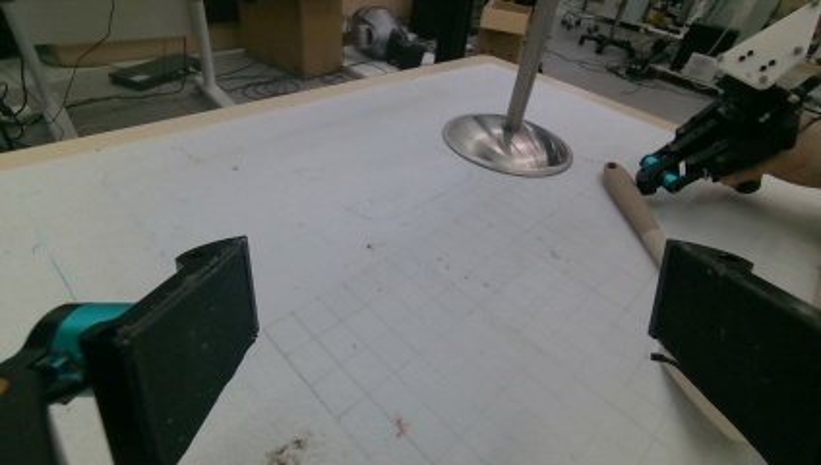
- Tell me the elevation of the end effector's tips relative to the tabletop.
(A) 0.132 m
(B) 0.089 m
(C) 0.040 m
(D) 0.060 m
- A
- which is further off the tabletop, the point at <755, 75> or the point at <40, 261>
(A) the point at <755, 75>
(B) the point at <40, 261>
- A
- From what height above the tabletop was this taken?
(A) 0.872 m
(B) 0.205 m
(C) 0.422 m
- B
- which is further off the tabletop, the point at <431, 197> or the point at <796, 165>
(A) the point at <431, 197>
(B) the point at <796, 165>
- B
